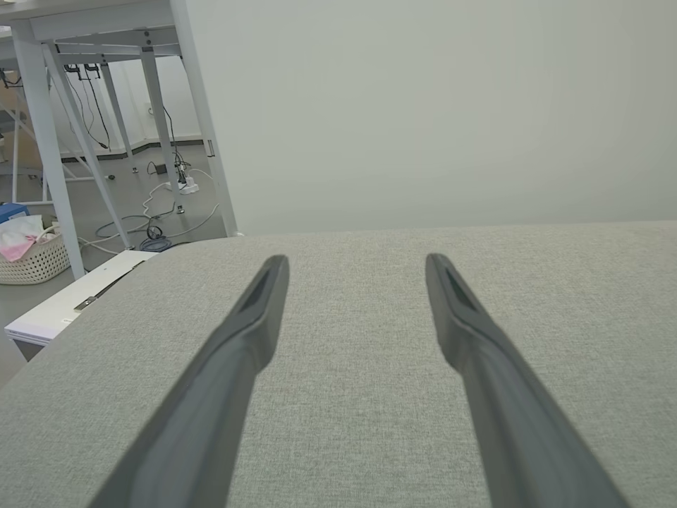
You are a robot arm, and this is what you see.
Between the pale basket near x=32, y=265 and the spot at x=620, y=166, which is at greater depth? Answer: The pale basket near x=32, y=265 is further away.
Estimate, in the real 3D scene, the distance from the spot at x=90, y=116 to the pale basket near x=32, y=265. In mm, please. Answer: ~1645 millimeters
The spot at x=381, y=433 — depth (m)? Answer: The camera is 0.231 meters from the spot at x=381, y=433.
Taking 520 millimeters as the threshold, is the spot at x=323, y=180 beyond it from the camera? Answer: yep
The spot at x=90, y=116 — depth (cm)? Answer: The depth is 228.3 centimeters.
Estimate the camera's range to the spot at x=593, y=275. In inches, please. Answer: Maybe 13.7 inches.
